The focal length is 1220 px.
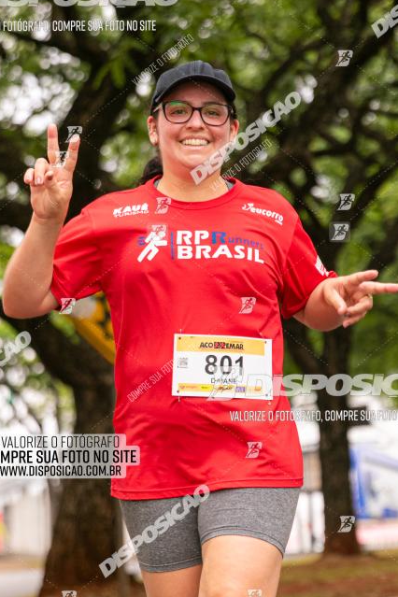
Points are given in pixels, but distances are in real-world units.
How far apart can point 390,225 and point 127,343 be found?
38.4 feet

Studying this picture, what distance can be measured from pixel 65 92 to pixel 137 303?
707 centimetres

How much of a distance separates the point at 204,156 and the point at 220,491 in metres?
1.02

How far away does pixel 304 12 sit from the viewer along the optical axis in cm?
1105

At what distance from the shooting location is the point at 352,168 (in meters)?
13.9

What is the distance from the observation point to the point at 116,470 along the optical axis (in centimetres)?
387

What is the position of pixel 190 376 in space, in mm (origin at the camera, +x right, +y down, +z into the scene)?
(-26, 229, 3558)

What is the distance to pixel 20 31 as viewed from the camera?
9542mm

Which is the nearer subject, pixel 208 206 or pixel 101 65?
pixel 208 206

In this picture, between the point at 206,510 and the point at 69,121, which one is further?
the point at 69,121

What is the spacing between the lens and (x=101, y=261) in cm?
379

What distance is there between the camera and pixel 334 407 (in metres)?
14.7

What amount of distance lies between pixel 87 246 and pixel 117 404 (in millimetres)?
498

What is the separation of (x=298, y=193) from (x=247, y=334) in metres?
9.09

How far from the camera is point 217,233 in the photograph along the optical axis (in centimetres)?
367

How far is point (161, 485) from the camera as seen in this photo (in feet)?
11.6

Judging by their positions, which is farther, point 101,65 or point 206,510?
point 101,65

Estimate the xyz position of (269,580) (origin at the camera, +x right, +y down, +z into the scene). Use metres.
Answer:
(0.20, 0.79, 3.41)

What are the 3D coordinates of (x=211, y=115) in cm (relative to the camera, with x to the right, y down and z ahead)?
(4, -57, 377)

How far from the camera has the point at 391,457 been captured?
37.3 meters

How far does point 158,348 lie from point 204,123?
718 millimetres
